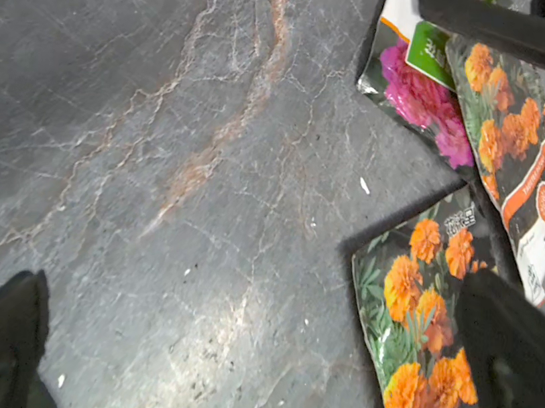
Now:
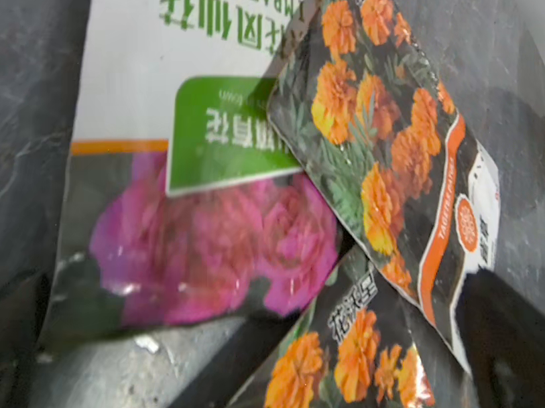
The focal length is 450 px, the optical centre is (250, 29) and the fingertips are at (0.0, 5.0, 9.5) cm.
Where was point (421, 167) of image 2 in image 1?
[521, 143]
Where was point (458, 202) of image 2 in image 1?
[541, 184]
